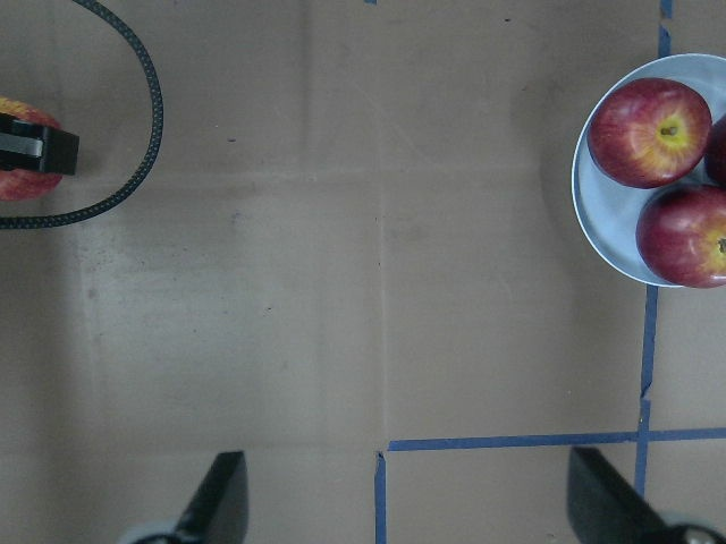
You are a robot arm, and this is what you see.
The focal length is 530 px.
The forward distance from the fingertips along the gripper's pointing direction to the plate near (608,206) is 29.2 centimetres.
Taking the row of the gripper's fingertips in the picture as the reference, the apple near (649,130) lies above it.
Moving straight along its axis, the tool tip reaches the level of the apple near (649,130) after 22.3 centimetres.
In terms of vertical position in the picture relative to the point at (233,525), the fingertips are further up.
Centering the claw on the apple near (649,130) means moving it 18.4 centimetres right and 13.5 centimetres up.
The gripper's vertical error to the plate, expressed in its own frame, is 8.4 centimetres up.
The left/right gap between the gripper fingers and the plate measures 18.9 centimetres right.
